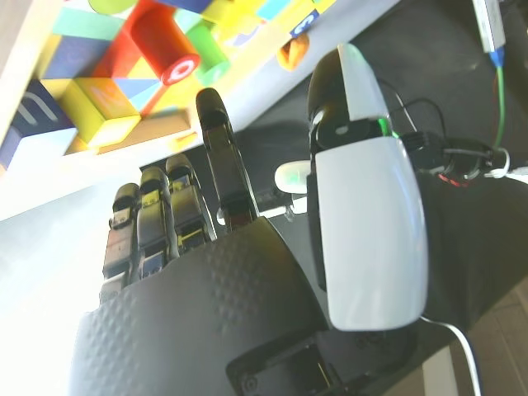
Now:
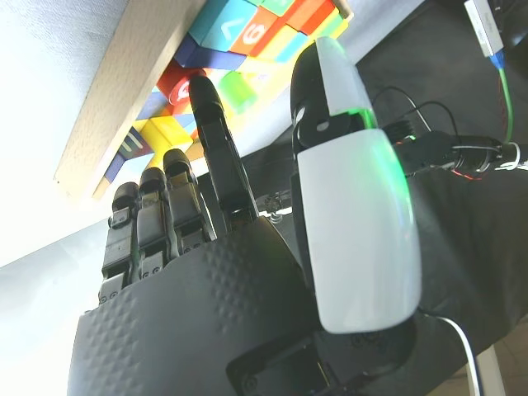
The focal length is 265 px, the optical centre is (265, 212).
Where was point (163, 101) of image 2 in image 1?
[97, 54]
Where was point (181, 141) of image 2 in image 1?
[122, 115]
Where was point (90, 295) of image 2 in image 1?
[23, 295]
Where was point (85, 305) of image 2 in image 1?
[16, 307]
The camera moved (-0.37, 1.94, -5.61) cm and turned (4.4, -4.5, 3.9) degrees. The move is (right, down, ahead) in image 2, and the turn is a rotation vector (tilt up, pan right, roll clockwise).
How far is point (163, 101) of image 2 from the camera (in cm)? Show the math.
Match in image 1: (97, 54)
Lens distortion: too large to triangulate
Estimated depth ≈ 20.0 cm
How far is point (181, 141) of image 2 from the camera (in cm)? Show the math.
Match in image 1: (122, 115)
Lens distortion: small
With the camera's turn undone = (122, 115) rotated by (-4.4, 4.5, -3.9) degrees = (146, 149)
Disparity in x = 146 - 181 = -35 px
Pixels from centre = 146 - 265 = -119 px
Depth = (focal length × move right - pixels from centre × move ahead) / disparity = (265 × (-0.37) - (-119) × (-5.61)) / (-35) = (-98.05 - 667.59) / (-35) = -765.64 / (-35) = 21.9 cm
